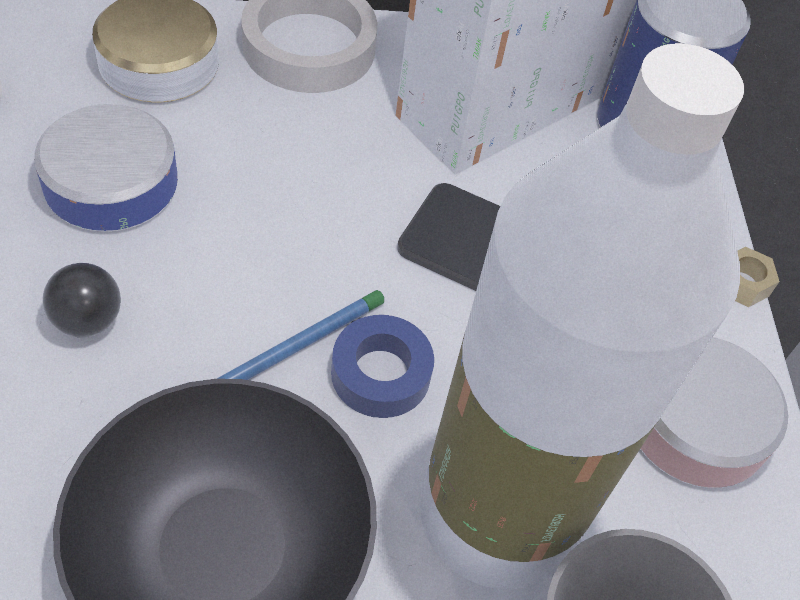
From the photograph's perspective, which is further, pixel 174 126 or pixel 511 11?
pixel 174 126

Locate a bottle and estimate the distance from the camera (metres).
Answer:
(585, 324), 0.321 metres

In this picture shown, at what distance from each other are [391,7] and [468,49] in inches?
23.66

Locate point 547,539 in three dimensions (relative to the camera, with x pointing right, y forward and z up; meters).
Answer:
(0.069, 0.457, -0.111)

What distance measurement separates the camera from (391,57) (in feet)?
2.427

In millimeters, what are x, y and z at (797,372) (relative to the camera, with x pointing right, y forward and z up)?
(486, 1202, -89)

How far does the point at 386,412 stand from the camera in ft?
1.829

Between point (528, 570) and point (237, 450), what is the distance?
0.166m

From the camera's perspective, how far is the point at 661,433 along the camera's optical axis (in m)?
0.538

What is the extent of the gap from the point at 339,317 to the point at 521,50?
20.3 cm

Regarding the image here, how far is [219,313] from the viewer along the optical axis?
593mm

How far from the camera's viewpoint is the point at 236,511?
0.517m

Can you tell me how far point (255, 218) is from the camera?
0.638m

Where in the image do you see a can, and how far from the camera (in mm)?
(106,167), 605 mm

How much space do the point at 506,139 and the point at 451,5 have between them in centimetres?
12.5

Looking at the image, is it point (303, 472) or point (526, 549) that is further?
point (303, 472)

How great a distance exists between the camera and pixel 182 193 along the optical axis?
644mm

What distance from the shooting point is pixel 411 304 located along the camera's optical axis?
61.0 cm
